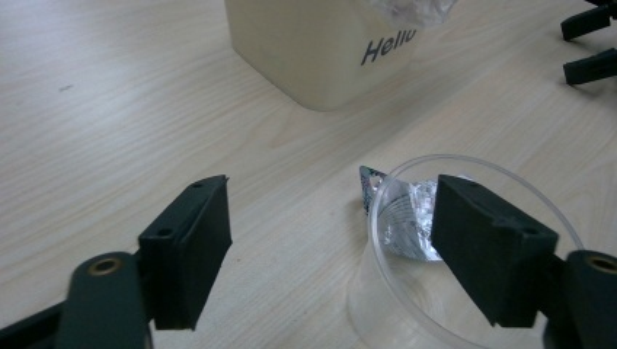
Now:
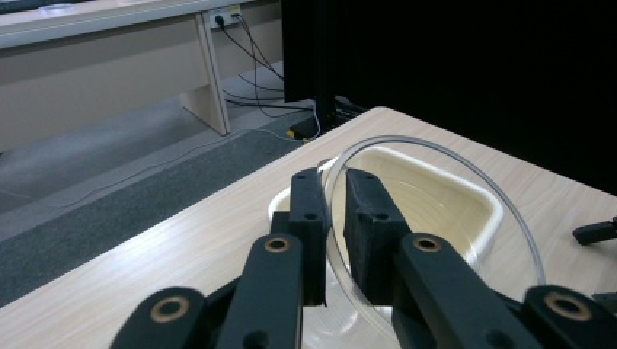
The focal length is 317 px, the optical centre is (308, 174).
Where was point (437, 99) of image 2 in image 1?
out of view
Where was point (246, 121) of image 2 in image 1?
out of view
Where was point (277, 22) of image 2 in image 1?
out of view
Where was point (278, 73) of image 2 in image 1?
out of view
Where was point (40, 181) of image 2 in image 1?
out of view
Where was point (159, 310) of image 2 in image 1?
on the gripper
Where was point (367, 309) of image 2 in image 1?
moved
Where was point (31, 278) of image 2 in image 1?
out of view
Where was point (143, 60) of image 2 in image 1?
out of view
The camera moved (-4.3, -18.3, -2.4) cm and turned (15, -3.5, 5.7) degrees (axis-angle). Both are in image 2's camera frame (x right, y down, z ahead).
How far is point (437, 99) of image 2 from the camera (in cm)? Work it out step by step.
In image 1: out of view, so can't triangulate
Estimated depth ≈ 125.1 cm
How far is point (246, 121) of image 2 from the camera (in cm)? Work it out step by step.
In image 1: out of view, so can't triangulate
Estimated depth ≈ 200.3 cm
